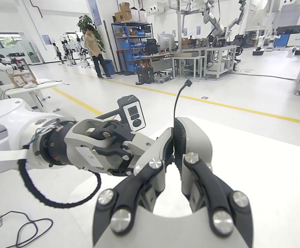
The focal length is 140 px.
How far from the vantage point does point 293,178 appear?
30.6 cm

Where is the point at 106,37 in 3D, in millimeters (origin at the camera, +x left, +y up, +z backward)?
(1389, 2896, -4879)

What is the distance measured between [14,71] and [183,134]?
293.9cm

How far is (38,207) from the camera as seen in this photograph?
4.006 feet

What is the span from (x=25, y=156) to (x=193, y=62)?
442.0 centimetres

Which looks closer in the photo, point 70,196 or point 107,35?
point 70,196

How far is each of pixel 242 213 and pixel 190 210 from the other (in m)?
0.31

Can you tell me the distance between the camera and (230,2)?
418.0cm

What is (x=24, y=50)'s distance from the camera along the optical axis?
5859mm

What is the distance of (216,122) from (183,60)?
2888 mm

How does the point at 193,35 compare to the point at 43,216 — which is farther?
the point at 193,35

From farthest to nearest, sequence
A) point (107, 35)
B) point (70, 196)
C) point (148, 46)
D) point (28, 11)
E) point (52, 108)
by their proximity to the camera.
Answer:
point (28, 11), point (107, 35), point (148, 46), point (52, 108), point (70, 196)

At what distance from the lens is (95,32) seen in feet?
15.86

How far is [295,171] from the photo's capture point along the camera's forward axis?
1.050ft

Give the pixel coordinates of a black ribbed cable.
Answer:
(59, 205)

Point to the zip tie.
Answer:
(176, 104)

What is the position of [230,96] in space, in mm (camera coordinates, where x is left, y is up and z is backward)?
(-1623, 542, -2454)

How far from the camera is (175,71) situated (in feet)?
13.39

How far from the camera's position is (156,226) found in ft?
0.18

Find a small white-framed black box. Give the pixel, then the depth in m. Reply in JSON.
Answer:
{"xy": [132, 113], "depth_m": 0.259}
